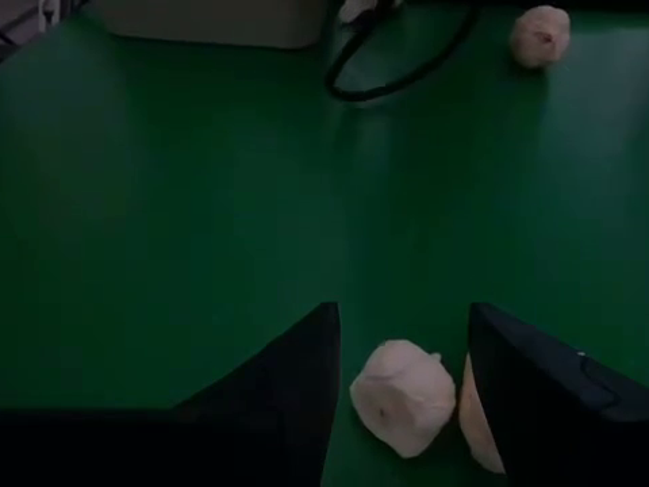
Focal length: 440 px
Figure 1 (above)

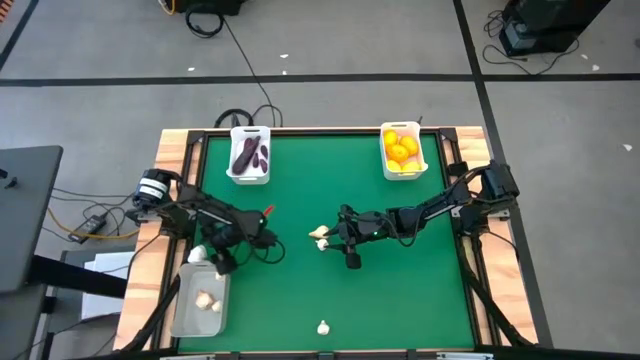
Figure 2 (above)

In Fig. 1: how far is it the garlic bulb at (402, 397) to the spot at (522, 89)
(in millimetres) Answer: 267
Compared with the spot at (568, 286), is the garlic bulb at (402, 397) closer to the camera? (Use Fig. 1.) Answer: Yes.
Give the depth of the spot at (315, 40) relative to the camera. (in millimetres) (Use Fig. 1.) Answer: 362
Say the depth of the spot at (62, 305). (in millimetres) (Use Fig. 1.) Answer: 203
